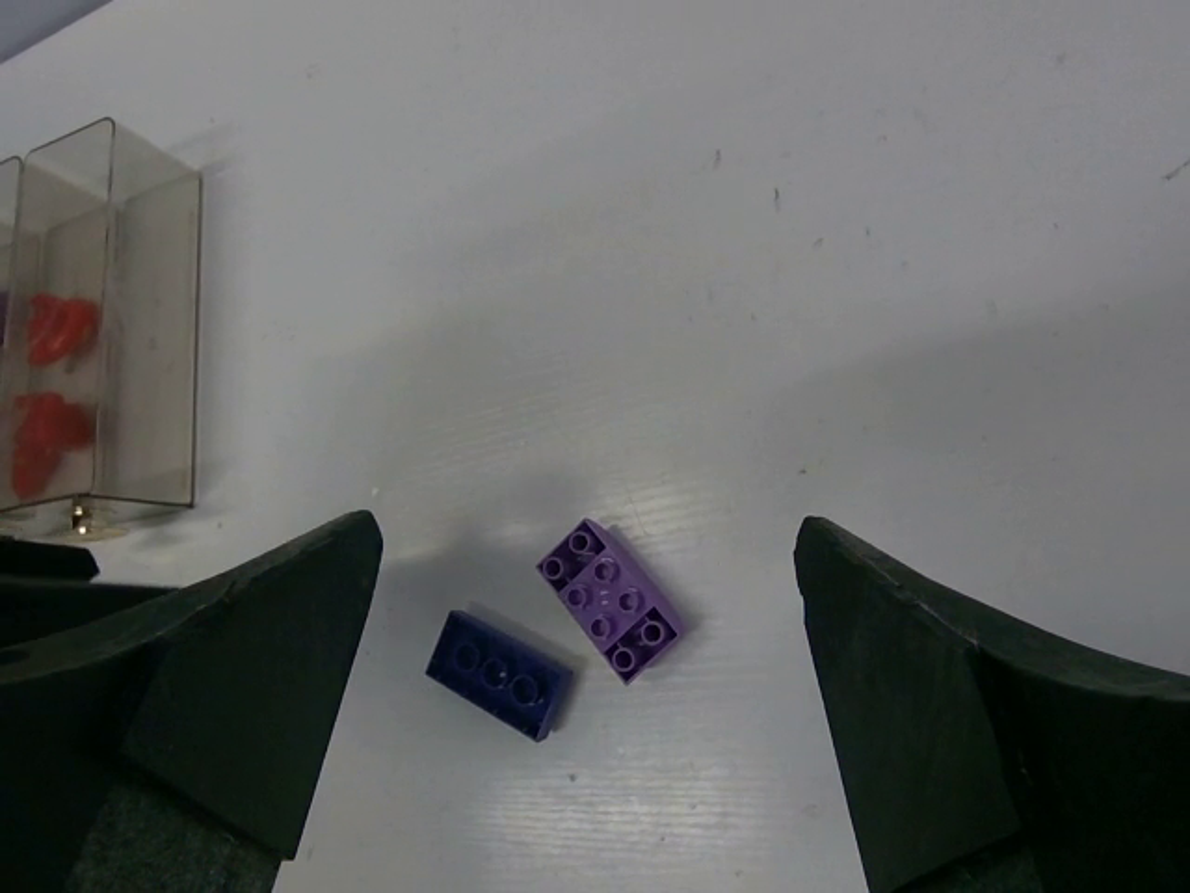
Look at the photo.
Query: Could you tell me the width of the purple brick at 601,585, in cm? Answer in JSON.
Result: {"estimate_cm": 3.4}
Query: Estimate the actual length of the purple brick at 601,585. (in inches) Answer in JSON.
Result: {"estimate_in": 2.5}
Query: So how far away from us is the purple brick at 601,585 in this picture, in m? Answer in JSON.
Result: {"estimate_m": 0.308}
